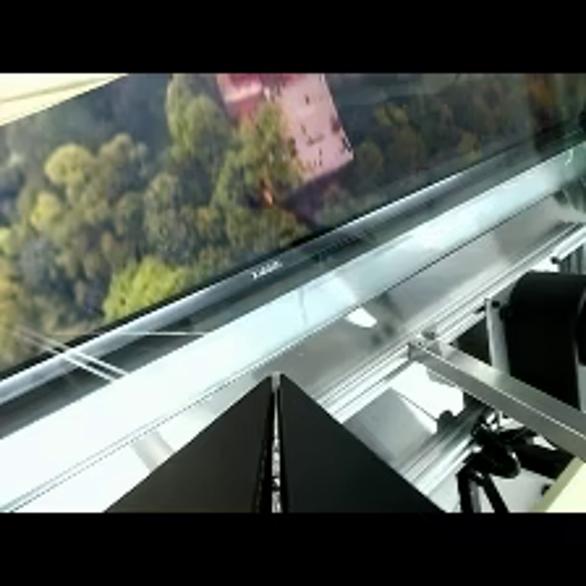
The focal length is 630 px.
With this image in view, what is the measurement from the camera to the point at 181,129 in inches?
15.72

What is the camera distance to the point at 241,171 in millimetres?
440

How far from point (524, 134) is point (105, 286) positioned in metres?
0.523

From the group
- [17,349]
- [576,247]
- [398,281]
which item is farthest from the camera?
[576,247]

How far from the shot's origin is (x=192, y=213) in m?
0.417

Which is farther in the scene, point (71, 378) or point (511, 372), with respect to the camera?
point (511, 372)

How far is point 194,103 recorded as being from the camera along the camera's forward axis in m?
0.402

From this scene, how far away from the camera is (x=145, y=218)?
0.394 meters

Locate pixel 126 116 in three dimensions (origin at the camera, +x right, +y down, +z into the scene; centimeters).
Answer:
(-8.7, -11.1, 37.2)

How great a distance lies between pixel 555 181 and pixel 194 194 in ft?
1.602

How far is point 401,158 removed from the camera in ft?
1.838

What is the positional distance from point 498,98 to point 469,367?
31.7cm

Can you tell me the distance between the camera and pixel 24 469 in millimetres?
347

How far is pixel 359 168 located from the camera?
1.720 ft

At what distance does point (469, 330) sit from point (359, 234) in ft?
0.552

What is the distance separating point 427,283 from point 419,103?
0.164 meters

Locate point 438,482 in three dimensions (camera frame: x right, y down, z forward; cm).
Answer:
(15.8, 17.2, 60.0)

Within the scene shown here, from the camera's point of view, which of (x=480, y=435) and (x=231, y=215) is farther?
(x=480, y=435)

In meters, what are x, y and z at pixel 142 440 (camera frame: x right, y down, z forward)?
(-0.082, 0.087, 0.397)

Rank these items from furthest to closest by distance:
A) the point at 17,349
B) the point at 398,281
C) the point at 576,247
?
the point at 576,247 → the point at 398,281 → the point at 17,349

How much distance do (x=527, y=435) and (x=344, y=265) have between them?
0.341 meters

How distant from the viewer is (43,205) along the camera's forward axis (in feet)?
1.145
